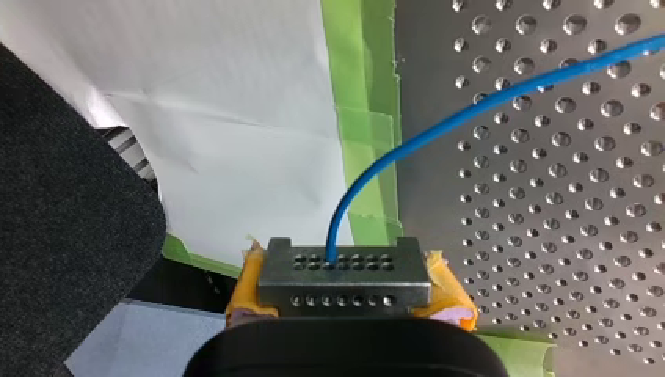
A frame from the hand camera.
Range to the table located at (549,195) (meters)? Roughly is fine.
0.27
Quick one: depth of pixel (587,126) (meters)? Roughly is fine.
0.24
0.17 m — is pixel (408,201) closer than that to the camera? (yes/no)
No.
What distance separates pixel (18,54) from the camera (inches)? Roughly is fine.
18
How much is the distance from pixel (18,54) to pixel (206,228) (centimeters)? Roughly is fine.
24
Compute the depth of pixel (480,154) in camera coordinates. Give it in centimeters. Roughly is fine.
27
